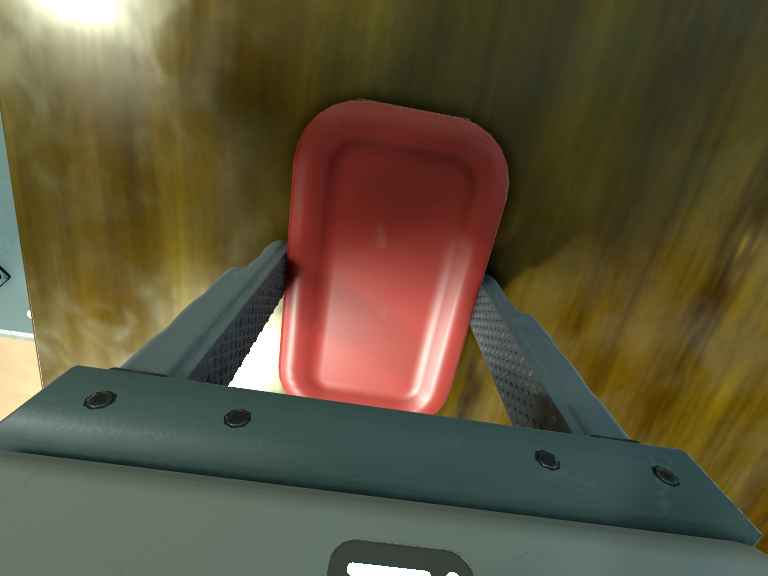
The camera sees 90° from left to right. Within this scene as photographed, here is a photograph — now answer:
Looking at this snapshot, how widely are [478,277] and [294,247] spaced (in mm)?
91

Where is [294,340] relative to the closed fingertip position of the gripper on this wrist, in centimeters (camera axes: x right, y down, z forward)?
(-4.6, 3.3, -0.5)

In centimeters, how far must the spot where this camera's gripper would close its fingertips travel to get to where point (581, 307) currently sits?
11.6

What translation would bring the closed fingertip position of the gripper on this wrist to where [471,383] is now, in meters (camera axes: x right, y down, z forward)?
(0.055, 0.064, 0.027)

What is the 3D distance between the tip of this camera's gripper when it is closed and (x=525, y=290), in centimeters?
8.2

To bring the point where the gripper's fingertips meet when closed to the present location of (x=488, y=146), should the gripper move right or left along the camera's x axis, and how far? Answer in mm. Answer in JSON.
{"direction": "right", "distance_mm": 46}

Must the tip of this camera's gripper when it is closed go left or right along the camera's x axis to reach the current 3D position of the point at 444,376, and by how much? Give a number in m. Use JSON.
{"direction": "right", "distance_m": 0.035}

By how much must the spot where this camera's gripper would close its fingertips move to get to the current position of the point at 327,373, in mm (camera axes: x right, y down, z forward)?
(-31, 54, 7)

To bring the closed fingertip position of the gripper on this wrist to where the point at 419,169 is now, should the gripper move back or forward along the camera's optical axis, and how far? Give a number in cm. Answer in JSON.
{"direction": "back", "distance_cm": 3.7}

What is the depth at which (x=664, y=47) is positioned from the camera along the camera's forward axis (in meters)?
0.176

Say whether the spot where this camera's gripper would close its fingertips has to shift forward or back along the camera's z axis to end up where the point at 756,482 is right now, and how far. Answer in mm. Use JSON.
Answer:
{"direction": "forward", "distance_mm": 55}

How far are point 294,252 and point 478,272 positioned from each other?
0.090 metres

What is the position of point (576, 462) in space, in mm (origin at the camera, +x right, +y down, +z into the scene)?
(37, 34, 74)

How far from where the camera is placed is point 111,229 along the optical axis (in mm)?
203

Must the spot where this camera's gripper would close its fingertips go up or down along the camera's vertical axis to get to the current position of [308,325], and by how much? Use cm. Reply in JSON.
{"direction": "down", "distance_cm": 2.5}

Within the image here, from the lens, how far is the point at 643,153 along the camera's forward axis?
191 millimetres

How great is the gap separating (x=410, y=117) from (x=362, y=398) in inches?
5.94

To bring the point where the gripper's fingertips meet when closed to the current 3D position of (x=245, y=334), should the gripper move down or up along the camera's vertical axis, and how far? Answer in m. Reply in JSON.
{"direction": "down", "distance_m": 0.022}

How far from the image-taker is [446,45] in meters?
0.175

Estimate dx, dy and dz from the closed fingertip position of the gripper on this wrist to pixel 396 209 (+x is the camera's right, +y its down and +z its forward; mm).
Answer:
(7, -32, -29)
